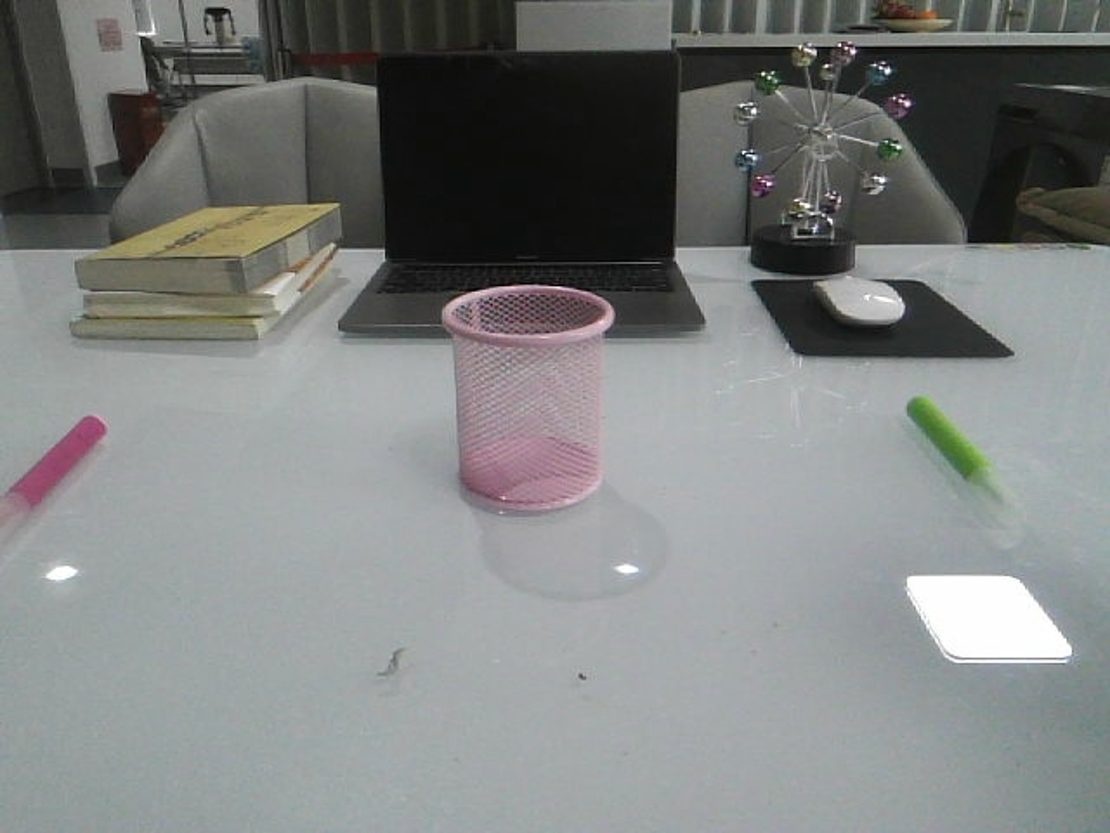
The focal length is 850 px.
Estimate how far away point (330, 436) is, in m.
0.540
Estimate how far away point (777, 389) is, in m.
0.600
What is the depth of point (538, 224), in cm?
87.7
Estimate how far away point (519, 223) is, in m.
0.876
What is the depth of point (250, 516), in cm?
45.4
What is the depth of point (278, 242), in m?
0.740
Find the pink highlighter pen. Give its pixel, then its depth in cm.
(89, 431), 51.3 cm
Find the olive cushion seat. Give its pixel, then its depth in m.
(1083, 212), 1.561 m
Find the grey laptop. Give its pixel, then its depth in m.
(538, 165), 0.864 m
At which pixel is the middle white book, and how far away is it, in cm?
(264, 301), 69.7 cm
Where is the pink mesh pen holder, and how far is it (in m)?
(529, 354), 0.413 m
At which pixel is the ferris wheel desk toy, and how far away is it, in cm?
(802, 238), 87.7 cm
